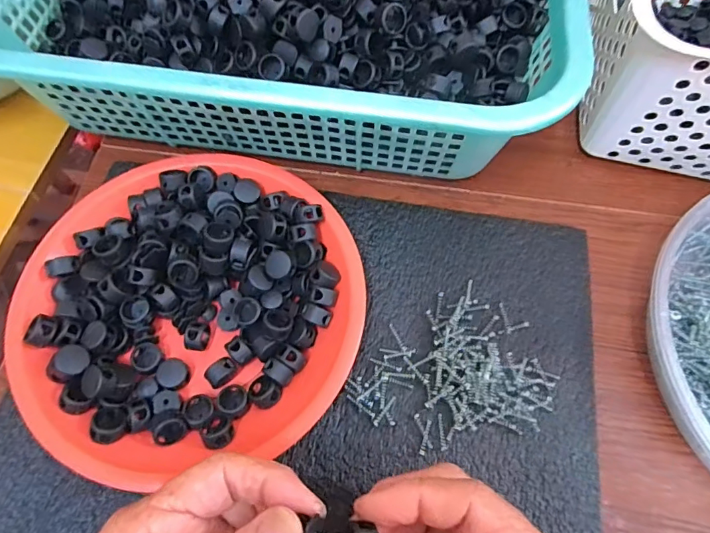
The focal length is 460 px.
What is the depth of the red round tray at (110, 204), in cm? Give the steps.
Edges: (4, 323), (366, 323)
True size ≈ 21.4 cm
Size in pixels = 366 − 4 = 362 px
Depth = focal length × true size / size in pixels = 460 × 21.4 / 362 = 27.2 cm
